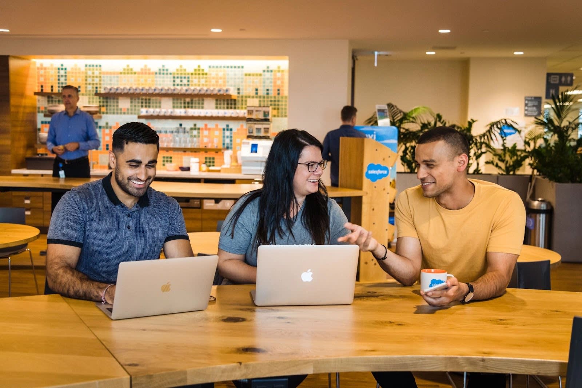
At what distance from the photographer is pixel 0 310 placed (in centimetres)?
197

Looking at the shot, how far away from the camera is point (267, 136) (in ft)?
29.5

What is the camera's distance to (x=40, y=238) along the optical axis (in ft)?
26.8

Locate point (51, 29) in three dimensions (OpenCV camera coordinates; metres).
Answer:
(-3.21, -2.21, 8.00)

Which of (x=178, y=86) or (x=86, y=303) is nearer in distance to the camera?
(x=86, y=303)

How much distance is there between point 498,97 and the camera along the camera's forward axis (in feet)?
34.7

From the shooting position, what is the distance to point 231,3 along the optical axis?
244 inches

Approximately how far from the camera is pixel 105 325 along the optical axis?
1840 mm

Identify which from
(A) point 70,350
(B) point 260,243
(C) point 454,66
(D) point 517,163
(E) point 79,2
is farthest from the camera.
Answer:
(C) point 454,66

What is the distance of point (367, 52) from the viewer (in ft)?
32.5

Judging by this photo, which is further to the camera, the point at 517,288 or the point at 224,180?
the point at 224,180

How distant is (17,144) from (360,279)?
239 inches

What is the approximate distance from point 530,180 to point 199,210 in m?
4.94

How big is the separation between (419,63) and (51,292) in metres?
9.88

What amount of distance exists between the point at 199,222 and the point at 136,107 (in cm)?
306

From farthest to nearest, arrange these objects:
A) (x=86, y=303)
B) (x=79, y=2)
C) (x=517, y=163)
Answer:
(x=517, y=163)
(x=79, y=2)
(x=86, y=303)

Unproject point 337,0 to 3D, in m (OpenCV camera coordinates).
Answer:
(0.47, -1.95, 6.00)

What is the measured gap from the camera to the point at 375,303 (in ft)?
7.16

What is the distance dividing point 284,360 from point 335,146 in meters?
5.72

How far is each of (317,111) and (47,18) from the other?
3690 millimetres

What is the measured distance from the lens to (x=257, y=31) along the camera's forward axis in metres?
7.82

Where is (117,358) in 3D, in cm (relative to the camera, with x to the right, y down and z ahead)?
(-46, 44, 159)

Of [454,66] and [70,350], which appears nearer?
[70,350]
